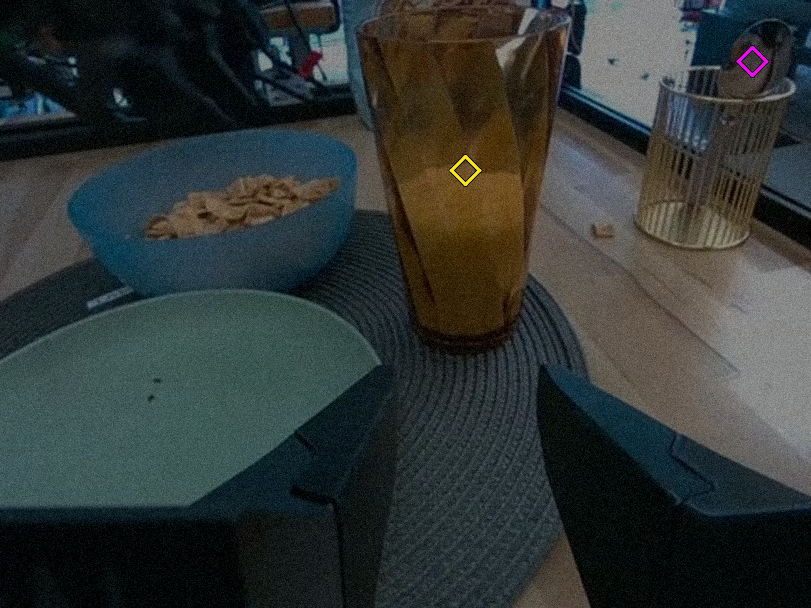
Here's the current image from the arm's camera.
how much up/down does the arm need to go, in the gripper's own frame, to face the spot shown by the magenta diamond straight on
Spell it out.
up by eight centimetres
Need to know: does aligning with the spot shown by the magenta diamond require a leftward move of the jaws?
no
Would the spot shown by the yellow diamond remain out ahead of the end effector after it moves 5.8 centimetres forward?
yes
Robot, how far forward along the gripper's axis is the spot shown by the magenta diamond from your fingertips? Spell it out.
twenty-five centimetres
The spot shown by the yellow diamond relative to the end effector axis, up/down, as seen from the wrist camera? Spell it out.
up by three centimetres
